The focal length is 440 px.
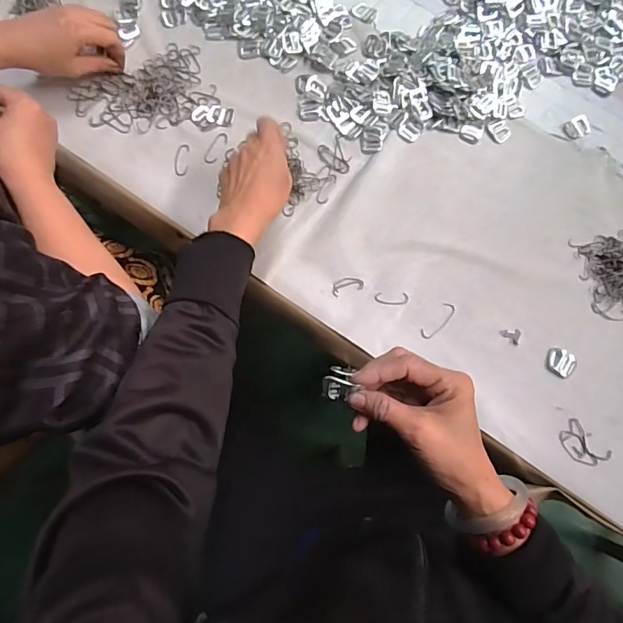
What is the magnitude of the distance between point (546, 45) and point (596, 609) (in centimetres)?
63.3

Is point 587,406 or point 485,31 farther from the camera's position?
point 485,31

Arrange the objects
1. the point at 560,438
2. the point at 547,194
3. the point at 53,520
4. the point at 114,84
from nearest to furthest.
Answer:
the point at 53,520 → the point at 560,438 → the point at 547,194 → the point at 114,84

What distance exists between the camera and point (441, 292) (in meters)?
0.493

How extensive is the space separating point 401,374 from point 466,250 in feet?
0.829

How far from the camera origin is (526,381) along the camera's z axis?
47.5 cm

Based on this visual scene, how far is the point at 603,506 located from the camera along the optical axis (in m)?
0.440

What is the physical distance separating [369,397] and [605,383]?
0.322m

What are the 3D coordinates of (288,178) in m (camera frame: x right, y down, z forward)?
(-0.020, -0.133, 0.437)

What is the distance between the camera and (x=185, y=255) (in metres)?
0.401

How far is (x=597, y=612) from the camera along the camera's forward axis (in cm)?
31.8

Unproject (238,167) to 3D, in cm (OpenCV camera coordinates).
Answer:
(-6.8, -14.0, 42.6)

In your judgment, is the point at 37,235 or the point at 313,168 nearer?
the point at 37,235

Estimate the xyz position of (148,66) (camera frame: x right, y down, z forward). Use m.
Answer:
(-0.207, -0.318, 0.575)

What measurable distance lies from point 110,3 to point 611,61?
2.235ft

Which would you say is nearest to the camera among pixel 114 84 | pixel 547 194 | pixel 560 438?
pixel 560 438

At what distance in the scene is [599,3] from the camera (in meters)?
0.564

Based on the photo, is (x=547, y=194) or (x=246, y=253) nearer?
(x=246, y=253)

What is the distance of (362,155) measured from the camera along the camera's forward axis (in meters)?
0.535

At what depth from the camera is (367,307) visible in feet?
1.632

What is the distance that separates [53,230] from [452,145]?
44.7 centimetres

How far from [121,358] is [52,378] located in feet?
0.172

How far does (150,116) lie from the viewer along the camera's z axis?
559 mm
